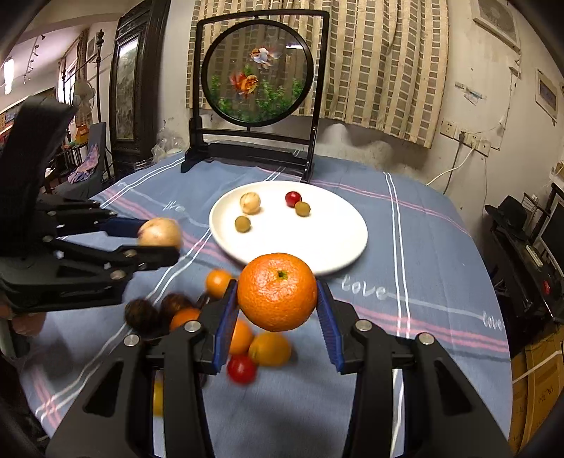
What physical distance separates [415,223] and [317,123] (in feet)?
1.038

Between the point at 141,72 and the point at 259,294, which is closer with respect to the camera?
the point at 259,294

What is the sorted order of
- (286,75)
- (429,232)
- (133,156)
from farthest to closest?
(133,156)
(286,75)
(429,232)

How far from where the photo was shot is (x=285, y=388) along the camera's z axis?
6.55 inches

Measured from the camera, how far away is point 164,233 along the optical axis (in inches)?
6.07

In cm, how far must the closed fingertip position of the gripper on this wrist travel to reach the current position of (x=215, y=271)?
14.2

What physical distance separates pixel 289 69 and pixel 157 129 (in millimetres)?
1447

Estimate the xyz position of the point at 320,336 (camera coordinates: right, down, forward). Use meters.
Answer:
(0.045, 0.116, 0.213)

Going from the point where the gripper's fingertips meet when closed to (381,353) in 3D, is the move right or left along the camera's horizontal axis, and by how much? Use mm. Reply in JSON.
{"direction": "right", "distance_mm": 34}

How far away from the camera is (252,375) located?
6.38 inches

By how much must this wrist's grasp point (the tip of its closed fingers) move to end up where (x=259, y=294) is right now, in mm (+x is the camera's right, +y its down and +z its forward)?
(-11, -5, -27)

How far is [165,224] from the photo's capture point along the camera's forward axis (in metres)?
0.159

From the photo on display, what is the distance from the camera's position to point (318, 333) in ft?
0.714

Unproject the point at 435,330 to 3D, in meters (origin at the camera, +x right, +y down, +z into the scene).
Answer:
(0.200, 0.129, 0.202)

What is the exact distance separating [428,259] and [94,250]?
1.400 ft

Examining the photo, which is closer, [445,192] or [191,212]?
[191,212]

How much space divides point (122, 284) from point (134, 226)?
0.297 ft

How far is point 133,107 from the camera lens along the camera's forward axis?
3.733 ft

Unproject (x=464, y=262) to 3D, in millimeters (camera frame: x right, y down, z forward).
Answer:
(360, 63, 303)

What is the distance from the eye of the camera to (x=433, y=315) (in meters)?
0.221

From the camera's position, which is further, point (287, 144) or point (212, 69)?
point (287, 144)

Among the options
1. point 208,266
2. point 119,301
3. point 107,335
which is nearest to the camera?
point 119,301

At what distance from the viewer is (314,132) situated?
0.460 m

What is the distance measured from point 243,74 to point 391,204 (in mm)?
476

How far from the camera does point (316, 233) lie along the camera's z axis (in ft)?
1.178

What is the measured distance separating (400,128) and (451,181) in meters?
0.431

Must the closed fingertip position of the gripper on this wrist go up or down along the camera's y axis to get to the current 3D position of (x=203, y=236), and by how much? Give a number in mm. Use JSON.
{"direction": "up", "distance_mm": 25}
